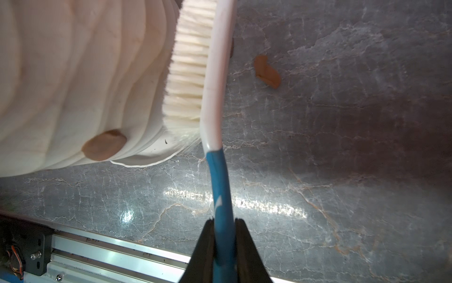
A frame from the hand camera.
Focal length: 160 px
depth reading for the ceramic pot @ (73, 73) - 7.6 centimetres
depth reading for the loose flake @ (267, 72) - 19.2 centimetres
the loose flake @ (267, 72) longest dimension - 4.5 centimetres
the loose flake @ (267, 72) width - 2.0 centimetres
